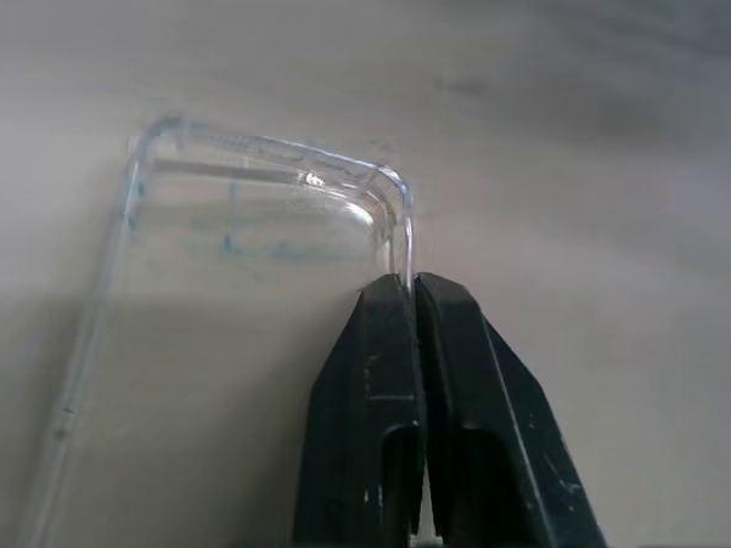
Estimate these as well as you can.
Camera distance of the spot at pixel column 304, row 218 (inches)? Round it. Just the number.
4
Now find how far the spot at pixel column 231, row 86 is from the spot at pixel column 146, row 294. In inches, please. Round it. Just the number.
2
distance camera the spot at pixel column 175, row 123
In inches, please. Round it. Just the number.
5
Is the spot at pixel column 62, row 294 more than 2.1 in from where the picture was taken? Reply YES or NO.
YES.
